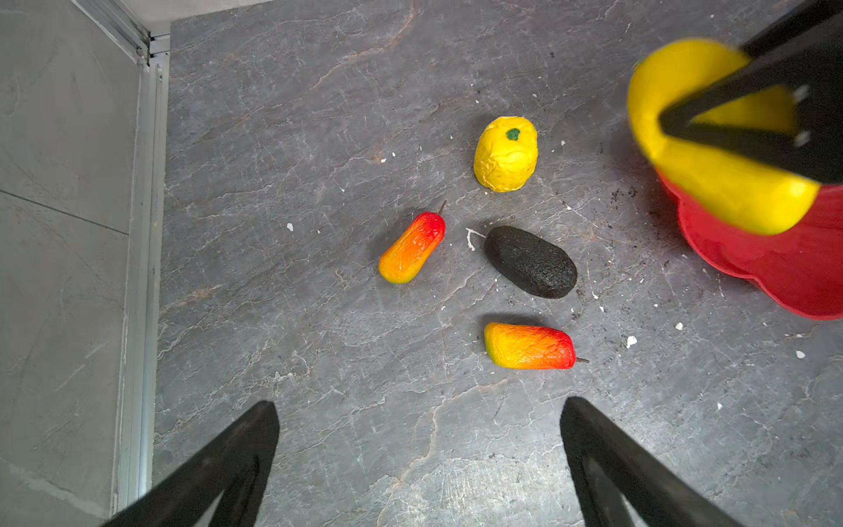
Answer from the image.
* **object width the dark oval fruit at (x=537, y=266):** 48 mm
